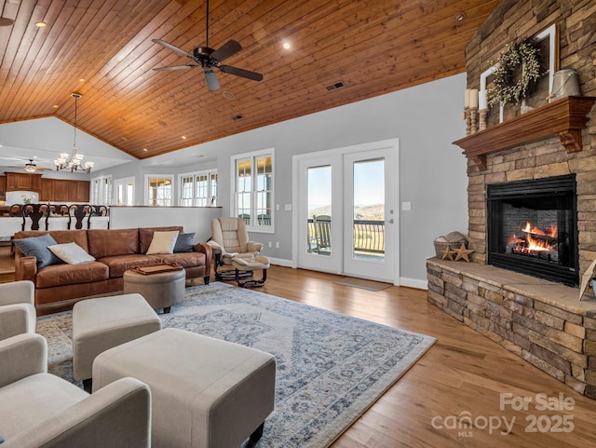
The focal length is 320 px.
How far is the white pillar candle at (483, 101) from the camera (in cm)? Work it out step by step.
Endpoints: (482, 88), (483, 110)
Actual size: about 23.6 cm
Apparent size = sqrt((483 - 482)^2 + (110 - 88)^2) = 22 px
Depth = focal length * actual size / apparent size = 320 * 23.6 / 22 = 343.3 cm
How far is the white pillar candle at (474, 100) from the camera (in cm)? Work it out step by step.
Endpoints: (474, 88), (473, 109)
Actual size: about 22.5 cm
Apparent size = sqrt((474 - 473)^2 + (109 - 88)^2) = 21 px
Depth = focal length * actual size / apparent size = 320 * 22.5 / 21 = 342.9 cm
